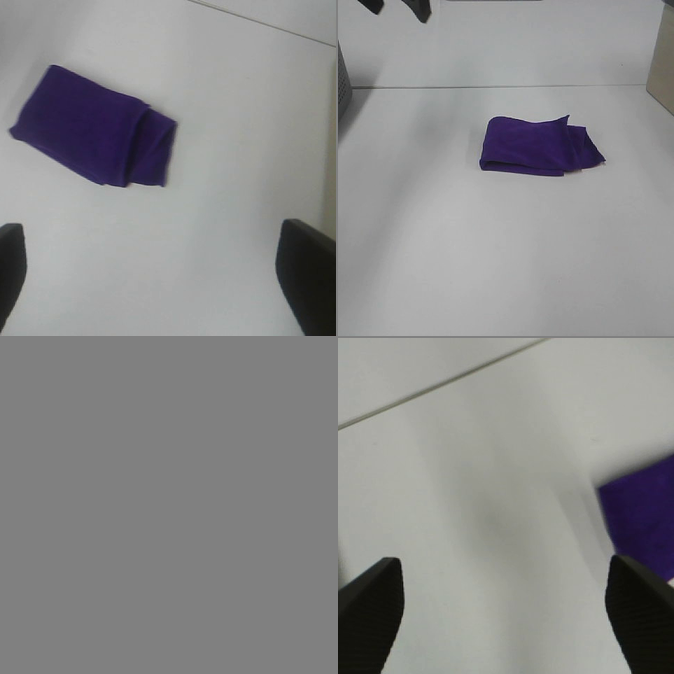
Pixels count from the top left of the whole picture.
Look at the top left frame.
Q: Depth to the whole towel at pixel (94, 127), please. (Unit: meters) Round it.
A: roughly 0.45 m
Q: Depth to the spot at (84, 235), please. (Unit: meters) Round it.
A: roughly 0.45 m
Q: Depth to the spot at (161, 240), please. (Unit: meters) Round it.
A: roughly 0.45 m
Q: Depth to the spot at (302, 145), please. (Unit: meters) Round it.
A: roughly 0.48 m
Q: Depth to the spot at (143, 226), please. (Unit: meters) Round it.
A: roughly 0.45 m
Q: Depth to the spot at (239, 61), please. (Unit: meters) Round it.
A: roughly 0.50 m
